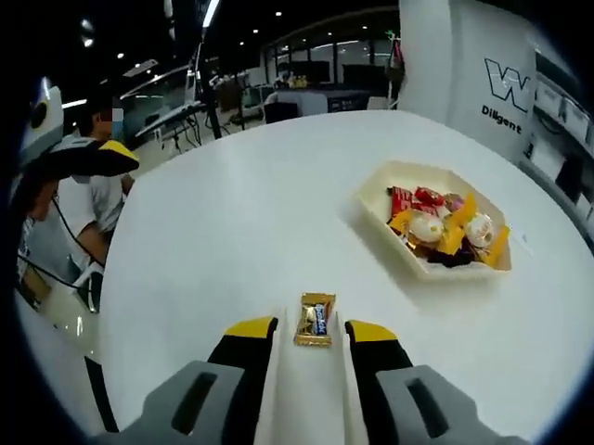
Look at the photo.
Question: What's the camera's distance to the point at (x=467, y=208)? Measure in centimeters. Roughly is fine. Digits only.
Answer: 16

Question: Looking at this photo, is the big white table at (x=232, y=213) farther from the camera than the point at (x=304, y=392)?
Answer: Yes

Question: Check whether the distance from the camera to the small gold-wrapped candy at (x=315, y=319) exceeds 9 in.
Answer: No

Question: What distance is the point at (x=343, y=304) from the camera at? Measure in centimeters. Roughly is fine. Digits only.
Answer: 15

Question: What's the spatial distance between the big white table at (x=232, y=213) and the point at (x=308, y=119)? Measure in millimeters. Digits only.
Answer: 504

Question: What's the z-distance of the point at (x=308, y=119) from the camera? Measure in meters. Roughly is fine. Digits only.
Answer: 0.58

